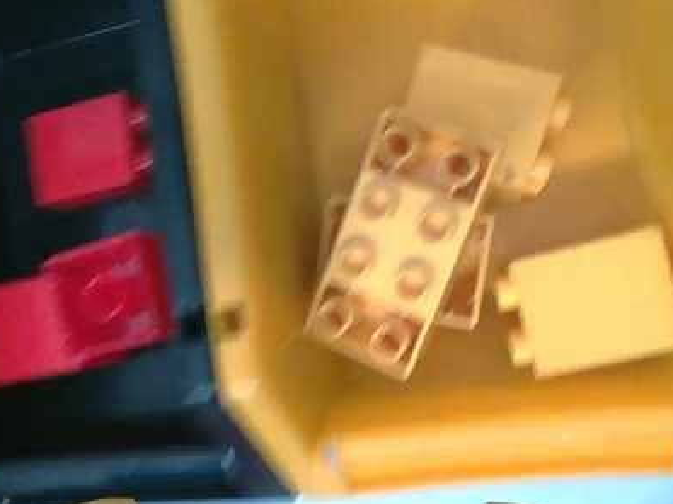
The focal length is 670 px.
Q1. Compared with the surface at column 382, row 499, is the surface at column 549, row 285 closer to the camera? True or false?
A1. True.

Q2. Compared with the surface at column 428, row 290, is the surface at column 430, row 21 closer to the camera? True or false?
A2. False.

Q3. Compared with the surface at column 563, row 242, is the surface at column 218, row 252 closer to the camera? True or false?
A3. True.

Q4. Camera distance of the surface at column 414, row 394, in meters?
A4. Approximately 0.211 m.

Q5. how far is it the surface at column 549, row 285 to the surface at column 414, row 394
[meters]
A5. Approximately 0.056 m.

